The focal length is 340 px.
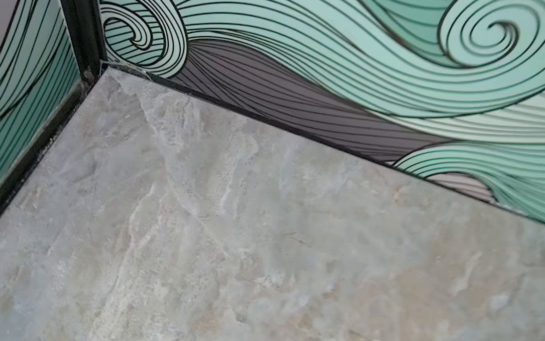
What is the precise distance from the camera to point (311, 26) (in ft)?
1.241

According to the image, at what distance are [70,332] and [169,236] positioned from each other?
0.377ft

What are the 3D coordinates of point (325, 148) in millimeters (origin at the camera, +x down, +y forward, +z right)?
(-28, 462, 69)

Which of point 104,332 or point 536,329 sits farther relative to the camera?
point 536,329

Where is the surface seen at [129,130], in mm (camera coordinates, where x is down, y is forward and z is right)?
(-45, 395, -174)

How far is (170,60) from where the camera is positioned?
449mm

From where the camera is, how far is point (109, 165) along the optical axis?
0.367 m

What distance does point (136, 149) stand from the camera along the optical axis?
386 mm

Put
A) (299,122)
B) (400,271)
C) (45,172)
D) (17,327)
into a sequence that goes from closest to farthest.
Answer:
1. (17,327)
2. (45,172)
3. (400,271)
4. (299,122)

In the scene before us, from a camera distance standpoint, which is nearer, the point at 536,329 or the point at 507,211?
the point at 536,329

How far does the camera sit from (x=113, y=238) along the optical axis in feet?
1.085

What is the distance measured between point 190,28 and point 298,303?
321 millimetres

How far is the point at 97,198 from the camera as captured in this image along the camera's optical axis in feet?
1.133

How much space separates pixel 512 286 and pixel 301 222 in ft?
0.881

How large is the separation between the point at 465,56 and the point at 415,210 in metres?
0.180

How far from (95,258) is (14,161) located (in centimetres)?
17.8

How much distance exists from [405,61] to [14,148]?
46.1 centimetres

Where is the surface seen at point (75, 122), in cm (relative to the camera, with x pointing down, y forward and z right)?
(-5.3, 38.1, -23.3)

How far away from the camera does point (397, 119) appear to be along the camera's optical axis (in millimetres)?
449

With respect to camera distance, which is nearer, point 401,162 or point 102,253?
point 102,253

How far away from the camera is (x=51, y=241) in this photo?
313mm

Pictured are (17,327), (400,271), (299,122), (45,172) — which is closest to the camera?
(17,327)

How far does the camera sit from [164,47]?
1.427ft
